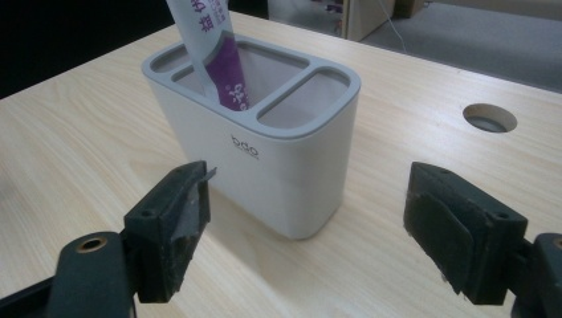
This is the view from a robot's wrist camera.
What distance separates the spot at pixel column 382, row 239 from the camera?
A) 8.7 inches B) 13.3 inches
A)
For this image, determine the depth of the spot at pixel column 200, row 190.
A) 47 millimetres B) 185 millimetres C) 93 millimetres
C)
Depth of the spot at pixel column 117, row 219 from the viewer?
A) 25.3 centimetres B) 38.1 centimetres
A)
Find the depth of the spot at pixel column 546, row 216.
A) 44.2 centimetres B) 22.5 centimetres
B)
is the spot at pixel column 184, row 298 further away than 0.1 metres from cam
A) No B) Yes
B)
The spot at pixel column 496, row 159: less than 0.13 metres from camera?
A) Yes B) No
B)
